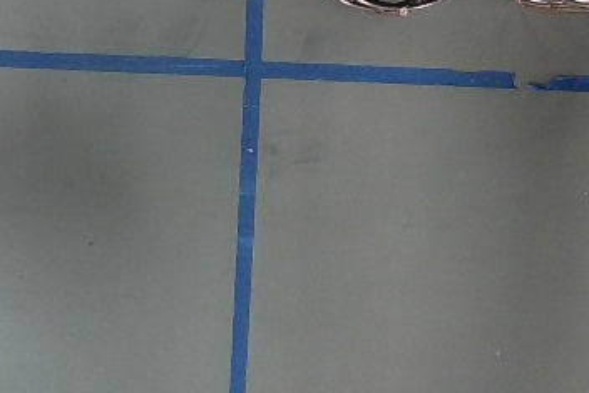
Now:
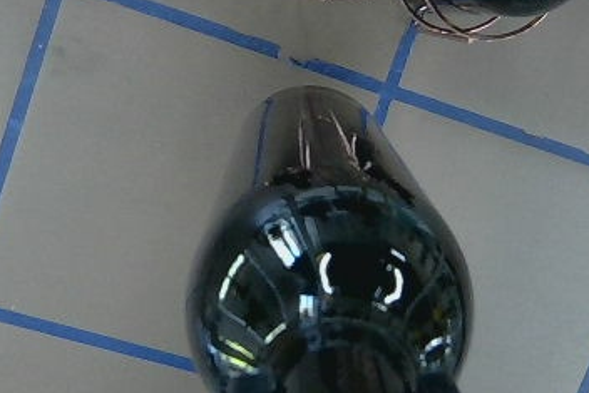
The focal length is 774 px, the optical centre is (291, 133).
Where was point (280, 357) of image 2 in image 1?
moved
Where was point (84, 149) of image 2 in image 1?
[325, 249]
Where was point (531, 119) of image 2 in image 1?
out of view
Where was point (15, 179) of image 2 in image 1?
[260, 300]
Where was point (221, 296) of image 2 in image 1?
moved
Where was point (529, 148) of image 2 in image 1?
out of view
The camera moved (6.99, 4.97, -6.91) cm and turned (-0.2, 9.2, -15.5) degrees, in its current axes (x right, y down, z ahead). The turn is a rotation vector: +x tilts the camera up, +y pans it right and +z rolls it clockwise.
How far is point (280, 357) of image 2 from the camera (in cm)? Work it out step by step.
Same point in image 1: it moved, so can't triangulate
Depth by eye ≈ 16.3 cm
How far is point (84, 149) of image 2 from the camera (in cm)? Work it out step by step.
Same point in image 1: (325, 249)
Lens distortion: small
Without the rotation = (325, 249) rotated by (0.2, -9.2, 15.5) degrees = (170, 235)
Disparity in x = 170 − 84 = 86 px
Pixels from centre = 170 − 291 = -121 px
Depth = (focal length × move right − pixels from centre × move ahead) ÷ disparity = (774 × 6.99 − (-121) × (-6.91)) ÷ 86 = (5410.26 − 836.11) ÷ 86 = 4574.15 ÷ 86 = 53.2 cm
